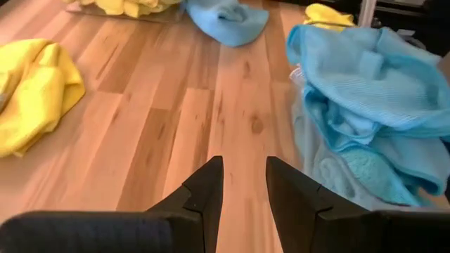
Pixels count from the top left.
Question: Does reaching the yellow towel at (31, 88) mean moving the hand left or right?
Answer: left

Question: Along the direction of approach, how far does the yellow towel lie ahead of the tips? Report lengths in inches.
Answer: 7.2

